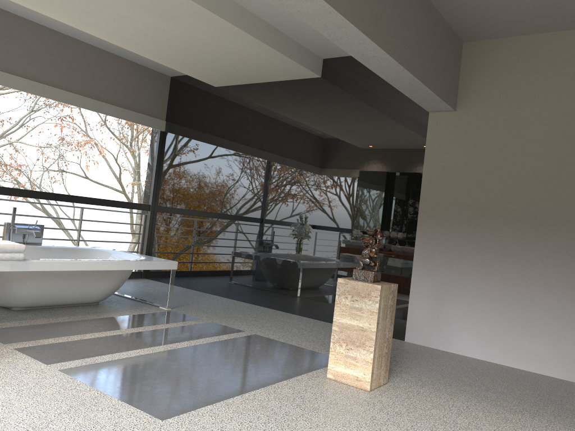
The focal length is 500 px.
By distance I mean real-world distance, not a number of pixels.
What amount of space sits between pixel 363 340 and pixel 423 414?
1.90 ft

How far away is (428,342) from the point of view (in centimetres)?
483

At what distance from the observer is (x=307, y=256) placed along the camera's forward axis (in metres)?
5.71

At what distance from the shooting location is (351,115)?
5.55 metres

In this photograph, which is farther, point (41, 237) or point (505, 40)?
point (41, 237)

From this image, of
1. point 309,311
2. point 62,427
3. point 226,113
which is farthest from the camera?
point 226,113

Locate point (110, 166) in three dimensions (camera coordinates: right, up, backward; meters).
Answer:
(-6.91, 1.72, -19.41)

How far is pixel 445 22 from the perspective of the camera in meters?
4.44

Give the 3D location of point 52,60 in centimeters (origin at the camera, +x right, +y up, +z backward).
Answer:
(-279, 178, -590)

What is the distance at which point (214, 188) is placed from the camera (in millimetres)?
6656

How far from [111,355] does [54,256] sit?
2.36 m

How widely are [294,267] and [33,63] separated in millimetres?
3824

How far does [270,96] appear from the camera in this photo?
20.5 ft

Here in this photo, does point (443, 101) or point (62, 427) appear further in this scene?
point (443, 101)

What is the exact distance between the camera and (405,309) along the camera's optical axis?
16.4 feet

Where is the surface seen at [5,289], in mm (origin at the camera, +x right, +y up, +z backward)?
(-2366, -667, -4183)

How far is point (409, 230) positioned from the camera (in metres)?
5.04

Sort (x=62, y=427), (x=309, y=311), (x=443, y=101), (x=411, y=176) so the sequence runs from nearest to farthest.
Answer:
1. (x=62, y=427)
2. (x=443, y=101)
3. (x=411, y=176)
4. (x=309, y=311)

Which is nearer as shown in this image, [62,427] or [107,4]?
[62,427]

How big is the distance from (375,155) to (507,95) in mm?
1397

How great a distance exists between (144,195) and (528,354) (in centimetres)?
906

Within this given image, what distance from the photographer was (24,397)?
2.53 meters

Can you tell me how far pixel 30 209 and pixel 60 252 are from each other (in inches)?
89.0
